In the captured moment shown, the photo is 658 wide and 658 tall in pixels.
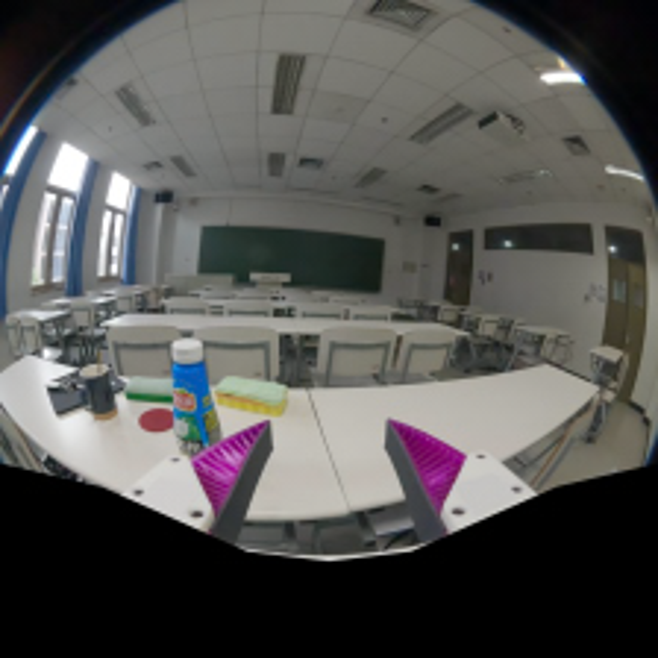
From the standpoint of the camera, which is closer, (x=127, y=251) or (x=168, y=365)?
(x=168, y=365)

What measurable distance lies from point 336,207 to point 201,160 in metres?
3.72

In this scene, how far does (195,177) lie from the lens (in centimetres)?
399.2

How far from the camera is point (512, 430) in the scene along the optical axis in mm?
461

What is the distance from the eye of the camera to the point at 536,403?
578 millimetres

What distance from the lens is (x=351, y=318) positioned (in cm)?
246.1

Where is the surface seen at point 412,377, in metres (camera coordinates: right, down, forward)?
(0.591, 0.350, 1.736)

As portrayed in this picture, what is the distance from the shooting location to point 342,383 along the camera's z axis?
154.6 centimetres

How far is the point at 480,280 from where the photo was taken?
5291mm

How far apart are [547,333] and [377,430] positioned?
3.19m

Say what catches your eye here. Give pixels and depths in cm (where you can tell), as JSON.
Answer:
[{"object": "clear water bottle", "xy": [192, 392]}, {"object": "white table", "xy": [330, 439], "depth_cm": 45.8}, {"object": "blackboard", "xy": [289, 257], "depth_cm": 597.5}]

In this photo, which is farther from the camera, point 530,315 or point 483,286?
point 483,286

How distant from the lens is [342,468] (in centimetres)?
37.6

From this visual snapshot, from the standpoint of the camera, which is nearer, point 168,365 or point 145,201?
point 168,365

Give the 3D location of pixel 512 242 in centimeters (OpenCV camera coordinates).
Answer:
(390.5, -182.5, 420.1)

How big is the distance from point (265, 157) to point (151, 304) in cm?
297.9

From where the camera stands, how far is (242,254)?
18.602 ft

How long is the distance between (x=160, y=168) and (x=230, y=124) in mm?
2083
